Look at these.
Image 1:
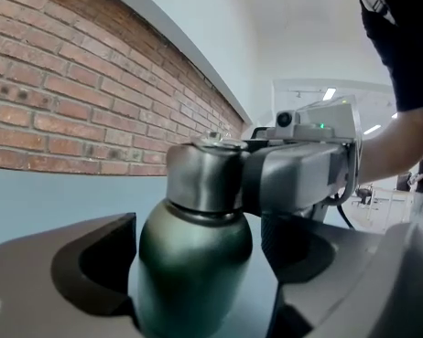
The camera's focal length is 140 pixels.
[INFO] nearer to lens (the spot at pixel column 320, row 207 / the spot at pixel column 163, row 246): the spot at pixel column 163, row 246
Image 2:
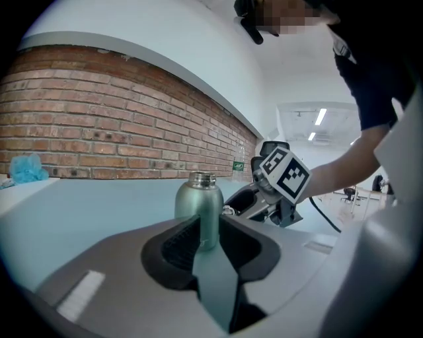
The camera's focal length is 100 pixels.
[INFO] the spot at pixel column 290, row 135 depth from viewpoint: 202.3 centimeters
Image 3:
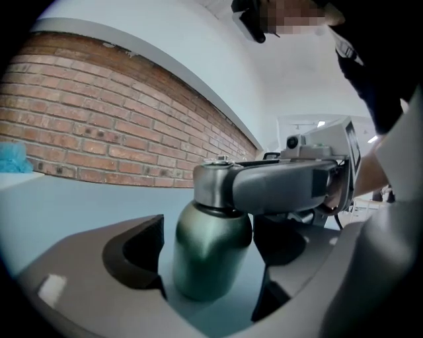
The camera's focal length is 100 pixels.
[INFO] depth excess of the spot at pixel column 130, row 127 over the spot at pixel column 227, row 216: 27.9 centimeters
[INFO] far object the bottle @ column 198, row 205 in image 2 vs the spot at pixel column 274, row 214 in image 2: the spot at pixel column 274, row 214 in image 2
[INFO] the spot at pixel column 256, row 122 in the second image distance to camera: 116.7 centimeters
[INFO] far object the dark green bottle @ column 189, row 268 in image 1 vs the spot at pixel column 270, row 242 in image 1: the spot at pixel column 270, row 242 in image 1
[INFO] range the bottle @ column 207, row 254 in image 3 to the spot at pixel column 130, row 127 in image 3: 52.8 centimeters
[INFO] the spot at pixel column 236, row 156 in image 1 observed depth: 8.3 centimeters
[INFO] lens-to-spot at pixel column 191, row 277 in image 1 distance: 8.4 centimeters
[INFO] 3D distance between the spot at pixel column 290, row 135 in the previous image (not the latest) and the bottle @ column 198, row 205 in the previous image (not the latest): 287.8 centimeters
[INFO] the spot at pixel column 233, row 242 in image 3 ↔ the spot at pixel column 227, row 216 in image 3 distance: 2.7 centimeters
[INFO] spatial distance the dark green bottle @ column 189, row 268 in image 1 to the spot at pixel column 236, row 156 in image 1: 7.9 centimeters
